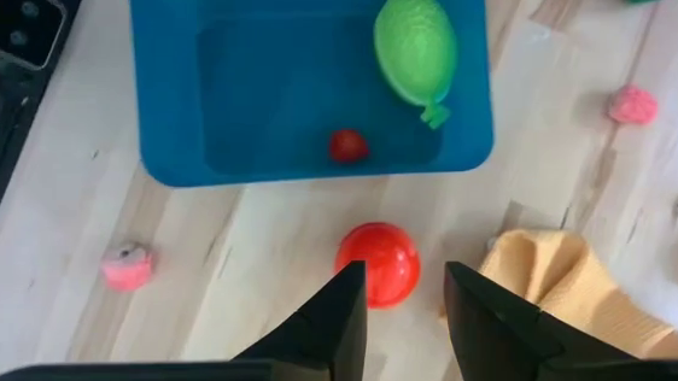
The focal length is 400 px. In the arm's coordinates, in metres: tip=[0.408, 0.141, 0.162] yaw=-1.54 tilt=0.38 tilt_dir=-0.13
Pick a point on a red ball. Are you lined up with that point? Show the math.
Red ball: pixel (379, 263)
Where the gripper would land: (381, 245)
Gap right in the picture ≈ -0.001 m
Gap up in the picture ≈ -0.011 m
Picture right, in the arm's axes = (cos(yaw), sin(yaw)) = (cos(-1.54), sin(-1.54)) = (0.031, -1.000)
Picture up, in the arm's axes = (-sin(yaw), cos(yaw)) = (1.000, 0.031)
Move = gap right × picture right + gap up × picture up = -0.001 × (0.031, -1.000) + (-0.011) × (1.000, 0.031) = (-0.011, 0.001) m
New position = tip + move = (0.408, 0.141) + (-0.011, 0.001) = (0.397, 0.142) m
Distance to move = √((-0.011)² + 0.001²) = 0.011 m
Lined up (within 0.02 m)? 0.011 < 0.02, so yes
